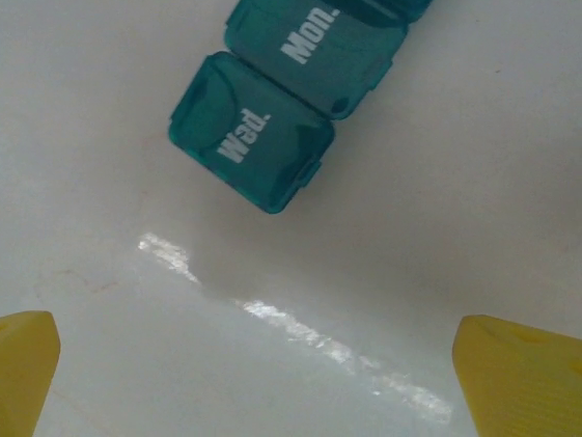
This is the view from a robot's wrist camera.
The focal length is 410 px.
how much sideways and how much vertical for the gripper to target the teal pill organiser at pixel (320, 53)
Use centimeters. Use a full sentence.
To aim the arm at the teal pill organiser at pixel (320, 53), jog it 1.5 cm to the right and 5.7 cm up.

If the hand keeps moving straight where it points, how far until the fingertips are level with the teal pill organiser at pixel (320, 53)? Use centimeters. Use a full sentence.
Counting only the direction the gripper points, the teal pill organiser at pixel (320, 53) is ahead of the jaw tips by 3.4 cm.

